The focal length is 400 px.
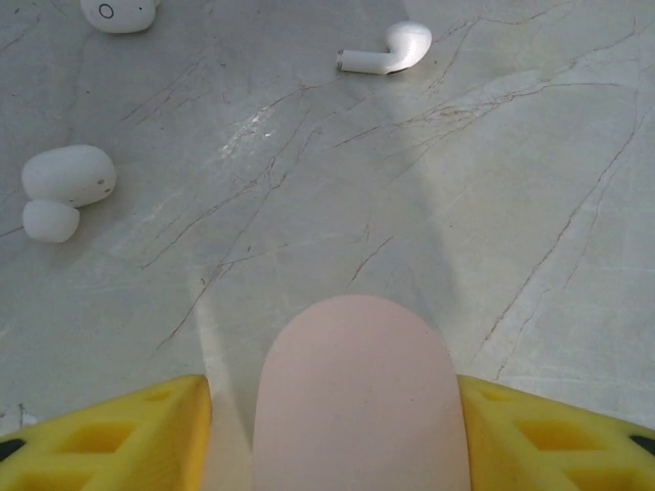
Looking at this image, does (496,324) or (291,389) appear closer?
(291,389)

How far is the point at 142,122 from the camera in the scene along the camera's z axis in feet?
0.401

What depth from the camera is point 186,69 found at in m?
0.131

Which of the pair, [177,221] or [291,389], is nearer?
[291,389]

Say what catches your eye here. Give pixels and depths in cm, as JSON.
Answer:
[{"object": "rounded white earbud", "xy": [63, 179], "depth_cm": 9.9}, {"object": "bench", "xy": [491, 204], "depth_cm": 12.3}, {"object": "white stemmed earbud", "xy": [406, 47], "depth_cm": 13.2}, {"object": "pink charging case", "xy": [358, 399], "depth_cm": 7.4}]

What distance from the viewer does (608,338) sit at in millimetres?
110

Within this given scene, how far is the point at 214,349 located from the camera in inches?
3.95

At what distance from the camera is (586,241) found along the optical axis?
0.121 m

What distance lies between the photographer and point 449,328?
108 mm

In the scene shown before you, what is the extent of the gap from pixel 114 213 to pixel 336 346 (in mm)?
74

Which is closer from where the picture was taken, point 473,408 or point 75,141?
point 473,408

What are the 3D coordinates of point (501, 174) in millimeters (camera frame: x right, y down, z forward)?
(57, -23, 127)

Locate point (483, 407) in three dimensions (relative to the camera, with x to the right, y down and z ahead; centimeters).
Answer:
(2.9, 2.8, 7.1)

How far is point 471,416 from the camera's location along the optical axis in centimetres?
7.3

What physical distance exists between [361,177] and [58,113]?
0.309 feet

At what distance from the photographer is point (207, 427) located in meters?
0.092

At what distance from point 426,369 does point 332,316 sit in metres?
0.021

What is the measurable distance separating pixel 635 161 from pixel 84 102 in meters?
0.180
